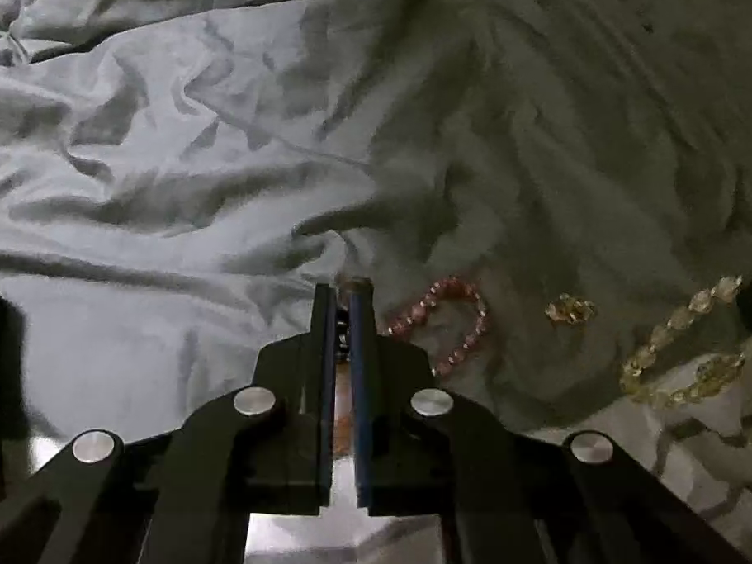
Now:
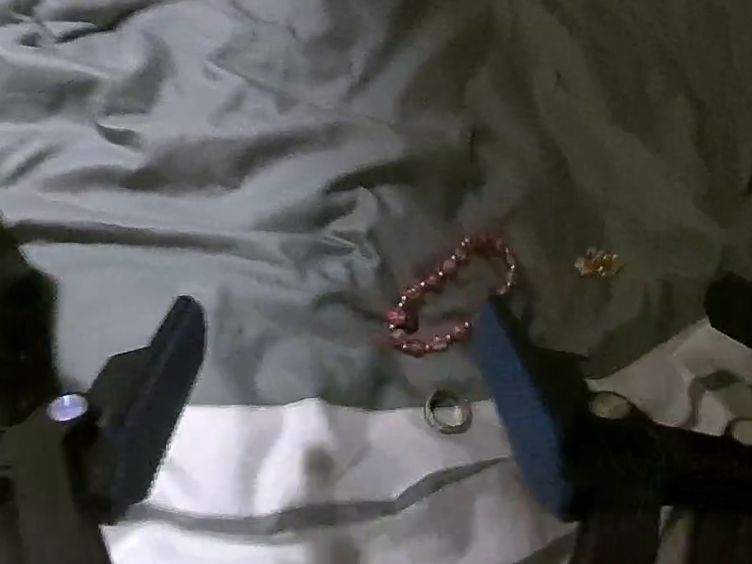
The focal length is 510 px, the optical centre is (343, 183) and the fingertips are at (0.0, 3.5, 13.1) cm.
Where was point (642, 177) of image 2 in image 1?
[620, 220]
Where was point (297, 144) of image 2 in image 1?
[267, 184]
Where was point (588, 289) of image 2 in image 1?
[559, 336]
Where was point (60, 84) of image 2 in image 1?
[30, 109]
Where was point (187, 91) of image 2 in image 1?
[159, 122]
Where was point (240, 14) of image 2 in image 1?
[216, 41]
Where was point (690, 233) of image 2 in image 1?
[665, 279]
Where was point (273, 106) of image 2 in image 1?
[245, 142]
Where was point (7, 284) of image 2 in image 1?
out of view
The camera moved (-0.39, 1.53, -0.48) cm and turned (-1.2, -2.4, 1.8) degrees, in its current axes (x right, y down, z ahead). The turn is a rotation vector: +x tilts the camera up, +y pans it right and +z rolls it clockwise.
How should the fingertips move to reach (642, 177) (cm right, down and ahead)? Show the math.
Same point in image 1: (620, 220)
Lens distortion: too large to triangulate
Estimated depth ~ 25.5 cm
Right of the camera ~ 17.0 cm
Down from the camera ~ -0.3 cm
From the fingertips = (right, down, depth) - fingertips = (17.0, -0.3, 25.5) - (0.0, 3.5, 13.1) = (17.0, -3.8, 12.4) cm
If I closed now, would that point be between the fingertips? no
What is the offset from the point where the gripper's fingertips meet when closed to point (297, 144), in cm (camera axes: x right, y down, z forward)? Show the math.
Same point in image 1: (267, 184)
Lens distortion: small
Corrected for the turn = (267, 184) rotated by (1.2, 2.4, -1.8) degrees = (289, 175)
Disparity in y = 175 - 144 = 31 px
Pixels from centre = 175 - 183 = -8 px
Depth = (focal length * move down - pixels from centre * move ahead) / disparity = (510 * 1.53 - (-8) * (-0.48)) / 31 = (780.3 - 3.84) / 31 = 776.46 / 31 = 25.0 cm
Right of the camera = (x - centre x) * depth / focal length = (297 - 343) * 25.0 / 510 = -2.3 cm
Down from the camera = (y - centre y) * depth / focal length = (144 - 183) * 25.0 / 510 = -1.9 cm
From the fingertips = (right, down, depth) - fingertips = (-2.3, -1.9, 25.0) - (0.0, 3.5, 13.1) = (-2.3, -5.4, 11.9) cm
If I closed now, would that point be between the fingertips? no
